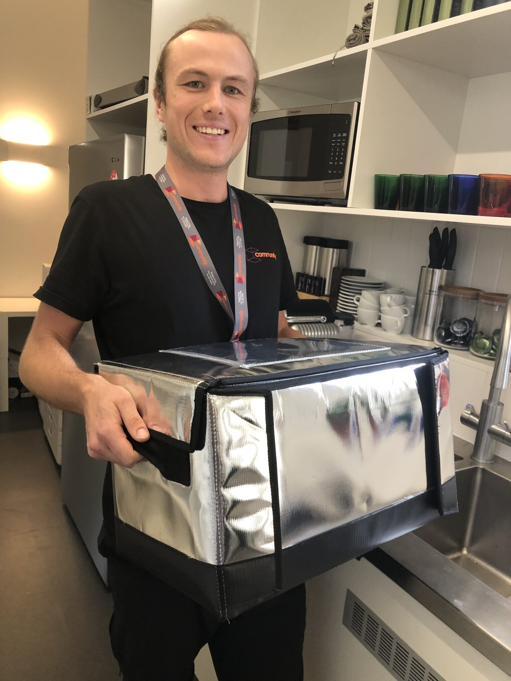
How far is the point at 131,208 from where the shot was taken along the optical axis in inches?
38.8

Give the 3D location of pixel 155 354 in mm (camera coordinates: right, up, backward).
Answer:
(-128, -18, -684)

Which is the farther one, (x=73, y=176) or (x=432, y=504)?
(x=73, y=176)

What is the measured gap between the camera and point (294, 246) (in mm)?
2119

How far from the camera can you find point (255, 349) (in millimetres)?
734

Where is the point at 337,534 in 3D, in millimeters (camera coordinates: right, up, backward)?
(101, -239, -655)

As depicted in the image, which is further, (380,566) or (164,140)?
(164,140)

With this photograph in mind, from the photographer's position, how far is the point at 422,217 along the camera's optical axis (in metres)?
1.32

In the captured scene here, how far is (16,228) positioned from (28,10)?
1420 millimetres

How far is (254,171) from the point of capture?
75.4 inches

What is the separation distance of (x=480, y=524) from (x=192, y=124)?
1110 millimetres

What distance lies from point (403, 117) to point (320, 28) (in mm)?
712

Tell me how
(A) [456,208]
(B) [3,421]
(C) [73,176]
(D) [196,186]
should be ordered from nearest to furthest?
(D) [196,186] < (A) [456,208] < (C) [73,176] < (B) [3,421]

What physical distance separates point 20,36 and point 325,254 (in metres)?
2.90

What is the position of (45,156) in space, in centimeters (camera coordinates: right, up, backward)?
(-148, 130, -375)

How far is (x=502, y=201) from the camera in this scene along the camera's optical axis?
1225mm

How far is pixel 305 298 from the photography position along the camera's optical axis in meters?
2.07

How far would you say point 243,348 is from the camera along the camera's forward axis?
737 millimetres

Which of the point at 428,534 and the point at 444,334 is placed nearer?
the point at 428,534

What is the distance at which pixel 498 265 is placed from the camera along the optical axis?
1.52 meters

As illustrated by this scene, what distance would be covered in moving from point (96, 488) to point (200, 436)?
1546 millimetres

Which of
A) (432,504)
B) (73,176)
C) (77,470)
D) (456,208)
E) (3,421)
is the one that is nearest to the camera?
(432,504)

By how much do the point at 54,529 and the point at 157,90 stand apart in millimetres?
1917
